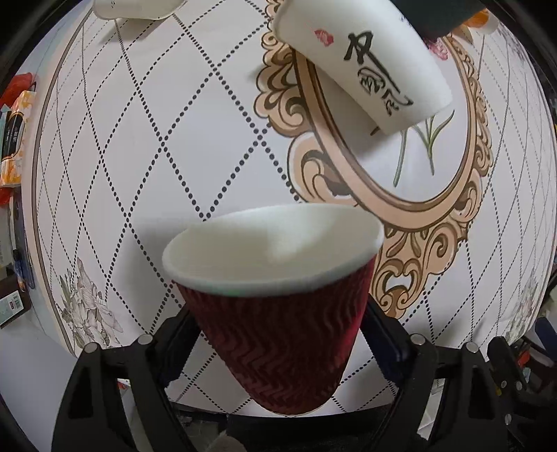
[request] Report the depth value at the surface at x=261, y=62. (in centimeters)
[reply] 11 centimeters
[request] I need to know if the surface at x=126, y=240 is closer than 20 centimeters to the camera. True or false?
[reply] true
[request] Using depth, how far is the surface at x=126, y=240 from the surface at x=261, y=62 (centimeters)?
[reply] 16 centimeters
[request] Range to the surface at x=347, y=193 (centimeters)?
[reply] 12 centimeters
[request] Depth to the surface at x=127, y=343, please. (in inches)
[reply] 6 inches
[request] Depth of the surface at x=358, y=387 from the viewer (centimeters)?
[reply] 16 centimeters
